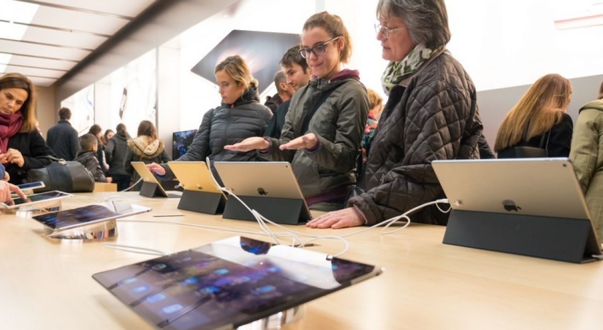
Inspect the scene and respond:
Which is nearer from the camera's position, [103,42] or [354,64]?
[354,64]

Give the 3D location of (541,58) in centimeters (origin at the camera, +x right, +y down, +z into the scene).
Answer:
(127, -56, 241)

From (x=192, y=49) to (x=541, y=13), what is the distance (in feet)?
14.8

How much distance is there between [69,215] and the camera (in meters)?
1.01

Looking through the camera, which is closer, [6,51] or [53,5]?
[53,5]

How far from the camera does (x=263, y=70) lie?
4508mm

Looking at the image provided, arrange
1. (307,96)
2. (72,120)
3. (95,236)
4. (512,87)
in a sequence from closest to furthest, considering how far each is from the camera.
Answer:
(95,236)
(307,96)
(512,87)
(72,120)

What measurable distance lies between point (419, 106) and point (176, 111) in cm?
554

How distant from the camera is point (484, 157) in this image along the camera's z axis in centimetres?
247

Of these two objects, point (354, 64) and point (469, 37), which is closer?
point (469, 37)

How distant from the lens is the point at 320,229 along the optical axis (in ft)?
3.54

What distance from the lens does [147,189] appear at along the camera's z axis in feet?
7.43

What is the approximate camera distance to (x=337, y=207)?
160 centimetres

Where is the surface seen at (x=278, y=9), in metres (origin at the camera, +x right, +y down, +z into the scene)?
(-0.22, -1.50, 4.38)

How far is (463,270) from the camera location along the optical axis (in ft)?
2.17

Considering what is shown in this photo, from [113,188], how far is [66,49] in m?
5.52

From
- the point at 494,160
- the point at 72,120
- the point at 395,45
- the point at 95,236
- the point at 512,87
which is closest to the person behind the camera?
the point at 494,160

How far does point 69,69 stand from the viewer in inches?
381

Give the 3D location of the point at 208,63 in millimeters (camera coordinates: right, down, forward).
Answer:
(-1112, -1211, 5430)

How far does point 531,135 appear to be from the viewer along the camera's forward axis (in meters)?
2.37

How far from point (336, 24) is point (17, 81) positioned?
1735mm

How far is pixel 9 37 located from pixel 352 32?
620cm

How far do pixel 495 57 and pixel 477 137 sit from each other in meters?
1.59
